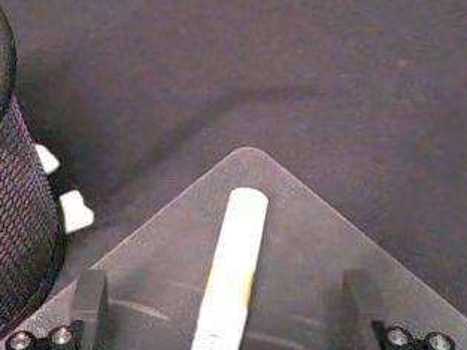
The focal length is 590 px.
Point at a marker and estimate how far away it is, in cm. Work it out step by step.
Location: (229, 283)
Endpoints: (204, 297), (249, 307)
Size in pixels = √((249 - 204)² + (307 - 297)²) = 46 px
Real size ≈ 1.5 cm
Depth = focal length × real size / size in pixels = 590 × 1.5 / 46 = 19.2 cm
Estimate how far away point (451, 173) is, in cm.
23.9
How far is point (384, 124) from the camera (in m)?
0.253
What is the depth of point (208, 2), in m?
0.299
